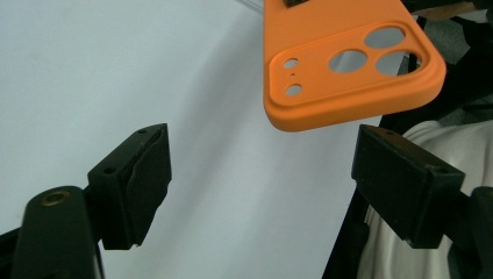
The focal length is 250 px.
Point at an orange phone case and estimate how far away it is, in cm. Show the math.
Location: (318, 97)
Endpoints: (264, 65), (444, 65)
Span in pixels = 444 - 264 = 180 px
Physical span: about 7.6 cm
Distance = focal length * physical span / span in pixels = 250 * 7.6 / 180 = 10.6 cm
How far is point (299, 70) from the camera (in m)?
0.120
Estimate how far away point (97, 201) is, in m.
0.070
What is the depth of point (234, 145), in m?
0.260
